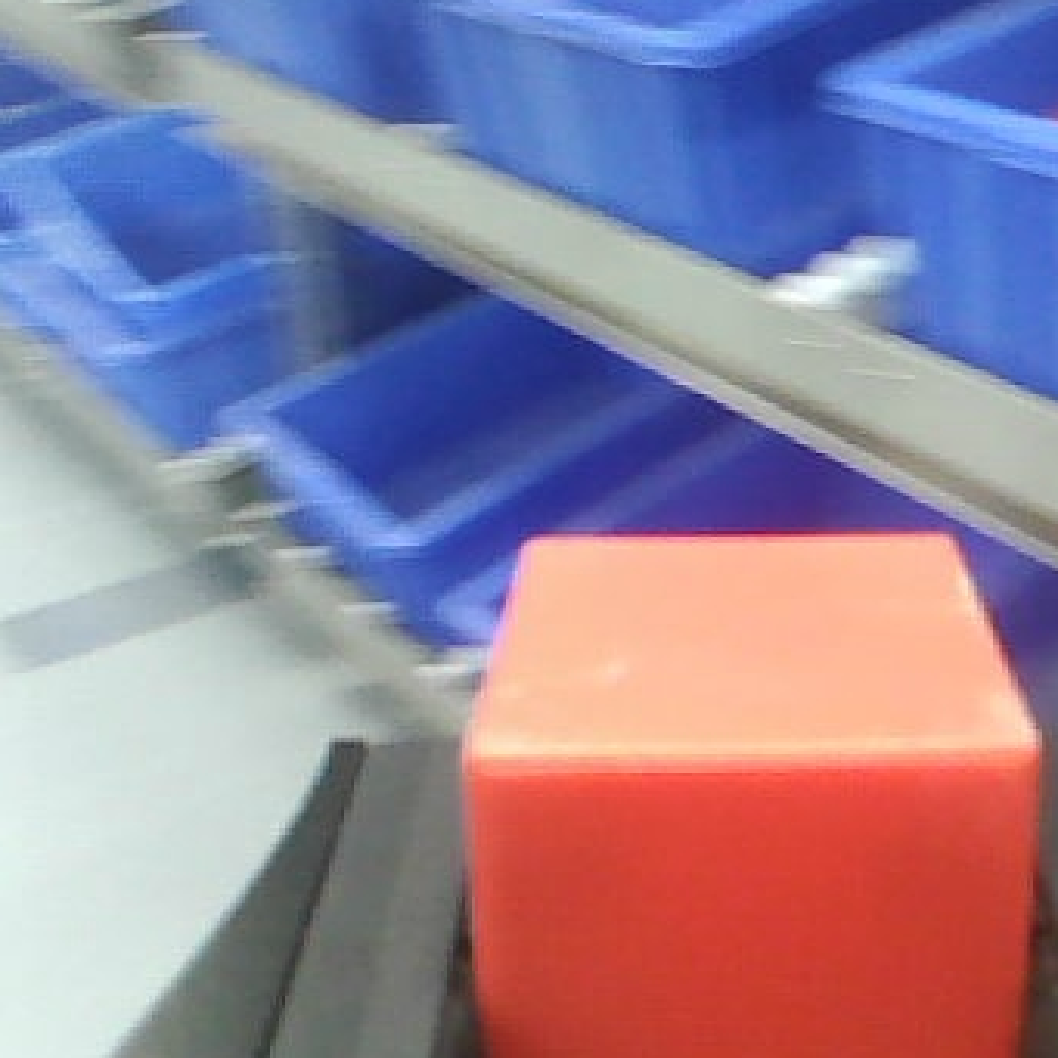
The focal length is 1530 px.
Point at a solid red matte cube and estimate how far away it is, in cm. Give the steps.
Pixel: (752, 752)
Endpoints: (474, 877), (1032, 872)
Size in the image = sqrt((1032 - 474)^2 + (877 - 872)^2) = 558 px
Actual size ≈ 3.4 cm
Depth = focal length * actual size / size in the image = 1530 * 3.4 / 558 = 9.3 cm
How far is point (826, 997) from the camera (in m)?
0.096
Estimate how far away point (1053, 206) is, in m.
0.748
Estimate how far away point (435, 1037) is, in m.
0.085
